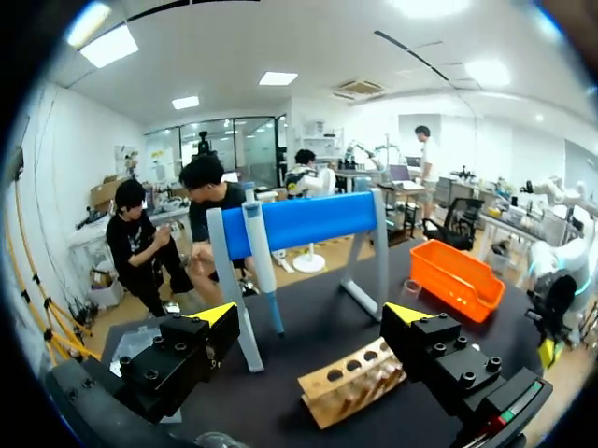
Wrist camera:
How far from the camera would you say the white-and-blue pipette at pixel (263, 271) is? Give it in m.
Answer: 0.25 metres
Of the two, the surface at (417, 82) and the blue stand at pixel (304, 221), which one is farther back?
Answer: The surface at (417, 82)
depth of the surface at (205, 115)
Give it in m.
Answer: 4.26 metres
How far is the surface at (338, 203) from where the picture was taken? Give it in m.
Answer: 0.32 metres
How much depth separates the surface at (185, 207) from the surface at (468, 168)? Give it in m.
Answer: 2.01 metres
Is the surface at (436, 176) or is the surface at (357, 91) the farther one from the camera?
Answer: The surface at (357, 91)
